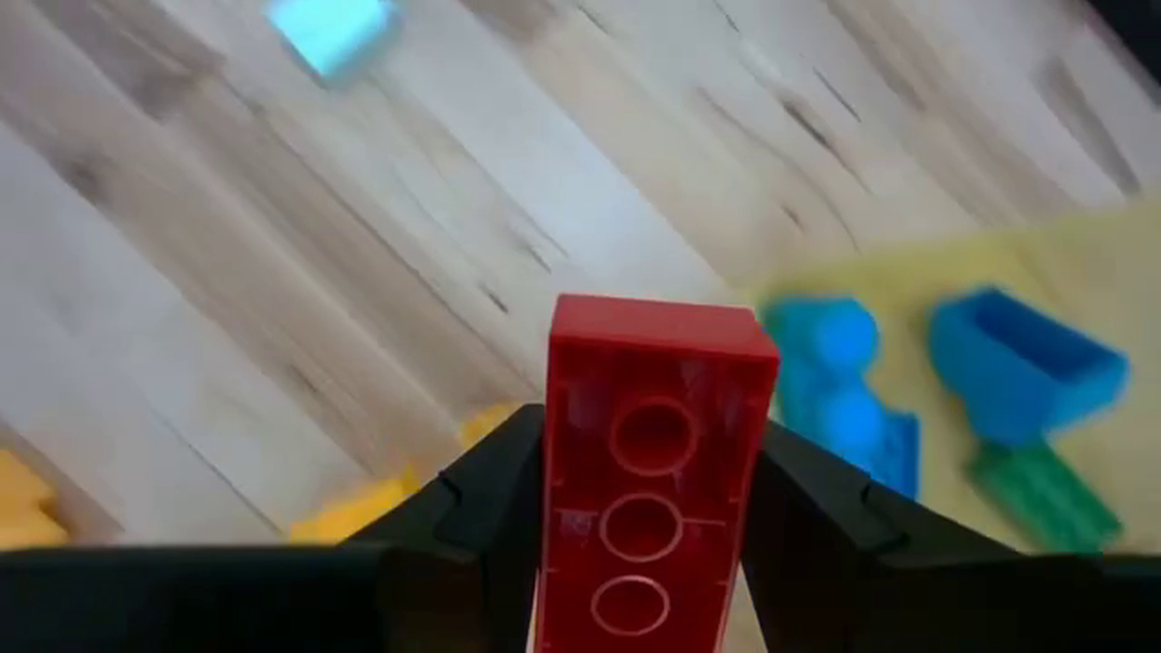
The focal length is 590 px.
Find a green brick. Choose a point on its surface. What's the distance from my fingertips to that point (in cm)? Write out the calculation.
Where the fingertips would meet: pixel (638, 430), depth: about 10.9 cm
Green brick: pixel (1025, 479), depth: about 26.3 cm
Ahead = object depth - fingertip depth = 26.3 - 10.9 = 15.4 cm
Right of the fingertips: about 19.0 cm
Down from the fingertips: about 4.9 cm
Straight-line distance = sqrt(ahead^2 + right^2 + down^2) = sqrt(15.4^2 + 19.0^2 + 4.9^2) = 24.9 cm
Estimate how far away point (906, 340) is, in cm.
28.0
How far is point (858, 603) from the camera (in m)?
0.061
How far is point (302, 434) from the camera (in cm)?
25.8
